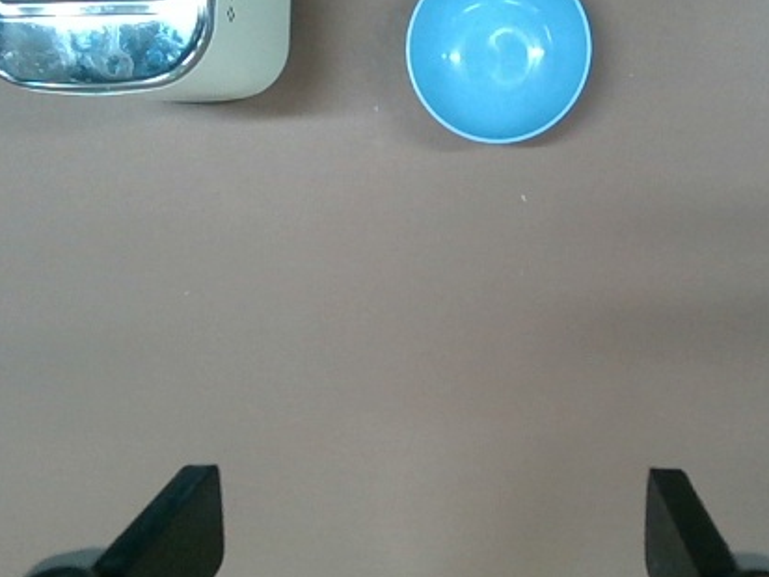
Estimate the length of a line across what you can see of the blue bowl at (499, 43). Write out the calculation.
Real size ~ 13.7 cm
Opposite edges: (406, 48), (591, 48)
Size in pixels = 591 - 406 = 185 px
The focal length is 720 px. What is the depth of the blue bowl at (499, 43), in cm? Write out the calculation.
Depth = focal length * real size / size in pixels = 720 * 13.7 / 185 = 53.3 cm
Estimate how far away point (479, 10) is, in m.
0.558
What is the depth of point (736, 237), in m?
0.597
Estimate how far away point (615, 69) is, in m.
0.583
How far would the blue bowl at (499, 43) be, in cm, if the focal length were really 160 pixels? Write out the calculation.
Depth = focal length * real size / size in pixels = 160 * 13.7 / 185 = 11.8 cm
